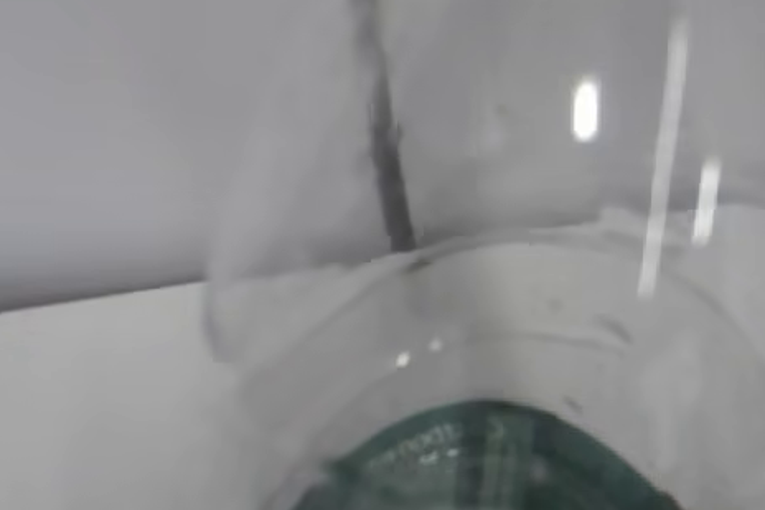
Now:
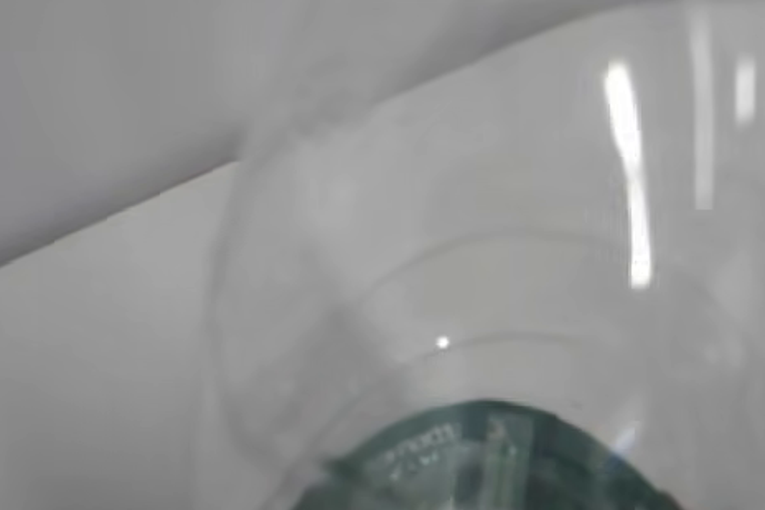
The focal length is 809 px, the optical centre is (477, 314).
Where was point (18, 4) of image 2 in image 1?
[610, 20]
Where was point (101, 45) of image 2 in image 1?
[650, 69]
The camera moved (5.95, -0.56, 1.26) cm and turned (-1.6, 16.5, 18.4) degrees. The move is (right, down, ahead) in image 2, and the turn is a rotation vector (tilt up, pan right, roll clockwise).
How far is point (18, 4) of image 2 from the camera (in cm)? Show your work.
Match in image 1: (610, 20)
Lens distortion: small
Without the rotation = (610, 20) rotated by (1.6, -16.5, -18.4) degrees = (274, 1)
Parallax in x = 274 - 18 = 256 px
Pixels from centre = 274 - 477 = -203 px
Depth = (focal length · move right - pixels from centre · move ahead) / parallax = (809 · 5.95 - (-203) · 1.26) / 256 = (4813.55 - (-255.78)) / 256 = 5069.33 / 256 = 19.8 cm
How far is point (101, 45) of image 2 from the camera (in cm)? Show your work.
Match in image 1: (650, 69)
Lens distortion: small
Without the rotation = (650, 69) rotated by (1.6, -16.5, -18.4) degrees = (329, 41)
Parallax in x = 329 - 101 = 228 px
Pixels from centre = 329 - 477 = -148 px
Depth = (focal length · move right - pixels from centre · move ahead) / parallax = (809 · 5.95 - (-148) · 1.26) / 228 = (4813.55 - (-186.48)) / 228 = 5000.03 / 228 = 21.9 cm
